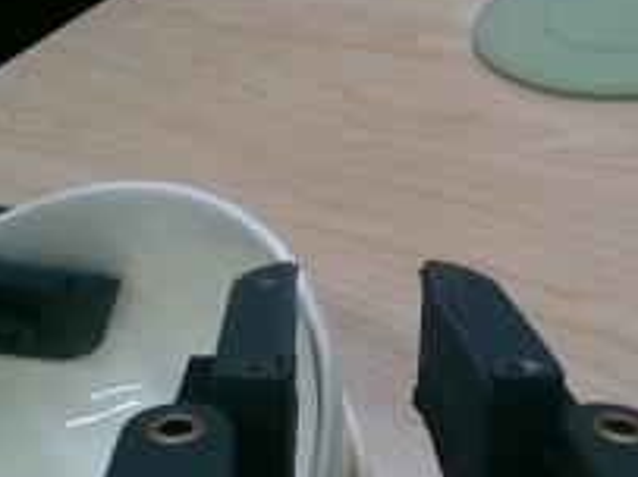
Prompt: What's the depth to the spot at pixel [595, 58]?
A. 61 centimetres
B. 36 centimetres
C. 105 centimetres
D. 180 centimetres
Response: B

Prompt: What's the depth to the flat green round disc at pixel [636, 23]?
A. 37 centimetres
B. 134 centimetres
C. 71 centimetres
D. 253 centimetres
Response: A

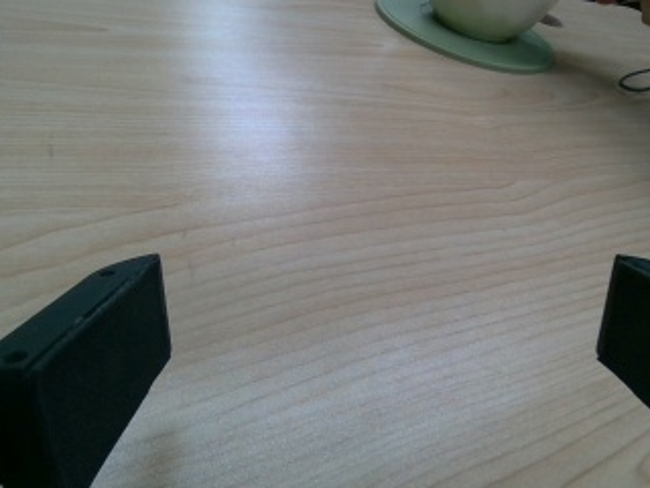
Prompt: What's the depth to the green saucer at pixel [480, 49]?
A. 34 centimetres
B. 51 centimetres
Response: A

Prompt: What's the depth to the spot at pixel [516, 249]?
A. 38 centimetres
B. 9 centimetres
C. 19 centimetres
Response: C

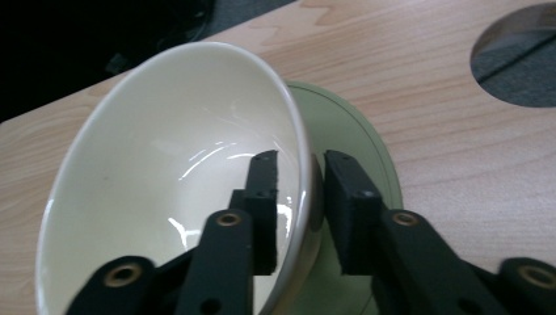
Prompt: What's the depth to the saucer at pixel [358, 133]?
A. 14 centimetres
B. 28 centimetres
Response: A

Prompt: What's the depth to the spot at pixel [463, 64]?
A. 5 centimetres
B. 21 centimetres
C. 13 centimetres
D. 8 centimetres
Response: C

